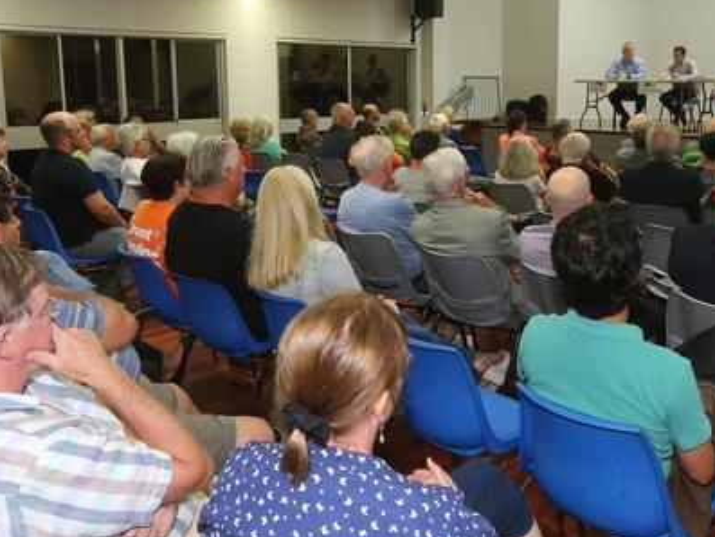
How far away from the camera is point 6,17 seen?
9401 millimetres

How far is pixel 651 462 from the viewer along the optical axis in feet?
5.47

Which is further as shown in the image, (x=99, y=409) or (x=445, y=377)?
(x=445, y=377)

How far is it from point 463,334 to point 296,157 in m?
4.27

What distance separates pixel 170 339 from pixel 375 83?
9005 mm

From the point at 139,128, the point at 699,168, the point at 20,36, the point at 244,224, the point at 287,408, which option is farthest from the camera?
the point at 20,36

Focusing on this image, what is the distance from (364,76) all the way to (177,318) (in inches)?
392

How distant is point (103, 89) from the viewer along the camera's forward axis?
33.9 feet

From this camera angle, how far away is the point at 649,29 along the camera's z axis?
1598cm

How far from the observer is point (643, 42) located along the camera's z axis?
16.0 meters

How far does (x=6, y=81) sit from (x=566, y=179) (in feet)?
27.0

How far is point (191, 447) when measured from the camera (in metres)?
1.63

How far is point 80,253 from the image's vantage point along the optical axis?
4843 mm

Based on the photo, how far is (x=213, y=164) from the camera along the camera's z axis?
3247 millimetres

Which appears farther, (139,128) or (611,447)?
(139,128)

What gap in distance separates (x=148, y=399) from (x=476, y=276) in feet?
6.74

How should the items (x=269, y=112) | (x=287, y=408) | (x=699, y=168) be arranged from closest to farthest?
1. (x=287, y=408)
2. (x=699, y=168)
3. (x=269, y=112)

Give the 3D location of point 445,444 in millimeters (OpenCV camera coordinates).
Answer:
(271, 536, 2386)

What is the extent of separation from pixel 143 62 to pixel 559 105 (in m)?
7.29

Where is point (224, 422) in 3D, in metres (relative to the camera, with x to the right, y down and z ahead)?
(-0.37, 0.43, 2.27)

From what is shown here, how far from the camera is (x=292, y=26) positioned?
11.9 metres

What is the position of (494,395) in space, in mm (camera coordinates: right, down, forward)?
(448, 414, 2531)
